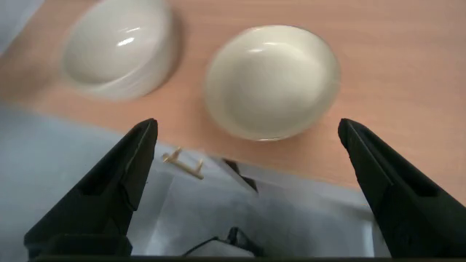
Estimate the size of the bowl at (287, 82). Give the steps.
Physical size ≈ 14.6 cm
Endpoints: (204, 82), (338, 82)
Size in pixels = 338 − 204 = 134 px
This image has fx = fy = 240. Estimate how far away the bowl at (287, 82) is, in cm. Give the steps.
Depth = focal length × physical size ÷ size in pixels = 240 × 14.6 ÷ 134 = 26.1 cm
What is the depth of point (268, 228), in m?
0.90
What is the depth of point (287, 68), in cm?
28.4
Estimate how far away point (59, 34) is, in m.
0.46
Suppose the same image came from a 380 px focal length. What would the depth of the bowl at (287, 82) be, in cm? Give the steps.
Depth = focal length × physical size ÷ size in pixels = 380 × 14.6 ÷ 134 = 41.4 cm
